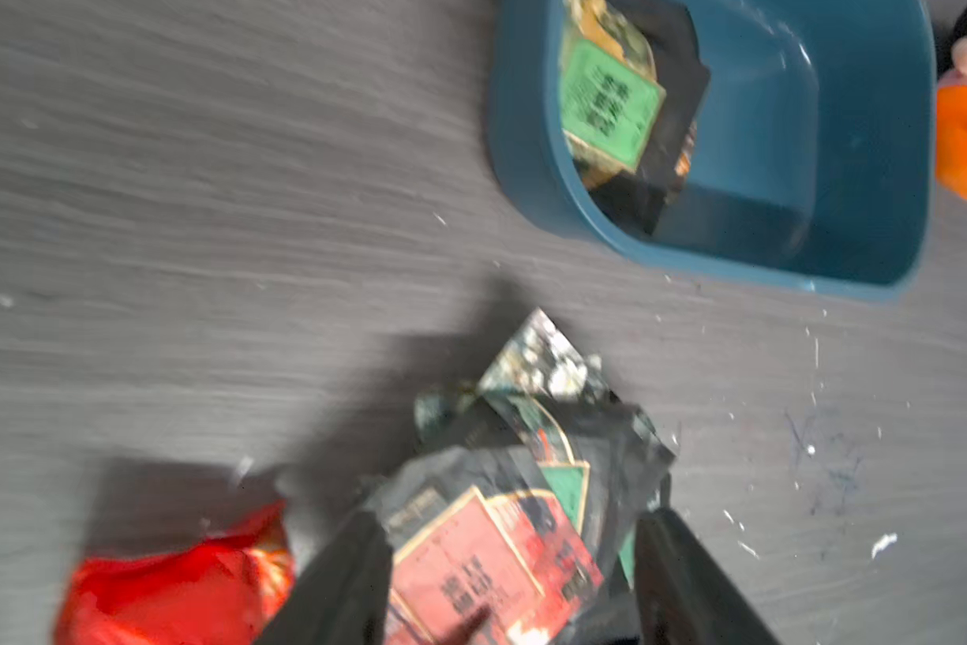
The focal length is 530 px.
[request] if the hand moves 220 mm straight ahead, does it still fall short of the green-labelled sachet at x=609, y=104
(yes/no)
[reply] no
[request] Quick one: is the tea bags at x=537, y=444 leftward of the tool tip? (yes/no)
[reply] no
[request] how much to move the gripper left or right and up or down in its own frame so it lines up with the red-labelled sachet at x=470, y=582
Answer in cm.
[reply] You'd move 0.9 cm left and 8.5 cm down.
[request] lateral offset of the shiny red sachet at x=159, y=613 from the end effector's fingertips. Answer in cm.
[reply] Approximately 8.8 cm left.
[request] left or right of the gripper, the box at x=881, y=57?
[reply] I'm going with right.
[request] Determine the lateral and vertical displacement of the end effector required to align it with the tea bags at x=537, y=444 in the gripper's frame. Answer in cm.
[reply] It's 1.4 cm right and 5.7 cm down.
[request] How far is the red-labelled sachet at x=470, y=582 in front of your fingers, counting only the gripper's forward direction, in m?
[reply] The red-labelled sachet at x=470, y=582: 0.048 m.
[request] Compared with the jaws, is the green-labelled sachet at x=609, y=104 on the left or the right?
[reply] Confirmed: right.
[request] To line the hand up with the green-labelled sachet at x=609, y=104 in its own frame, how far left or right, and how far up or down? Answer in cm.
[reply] You'd move 4.5 cm right and 3.8 cm up.
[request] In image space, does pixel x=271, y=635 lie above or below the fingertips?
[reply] Pixel x=271, y=635 appears below the fingertips in the image.
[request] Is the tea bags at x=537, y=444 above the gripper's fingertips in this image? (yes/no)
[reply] Yes.
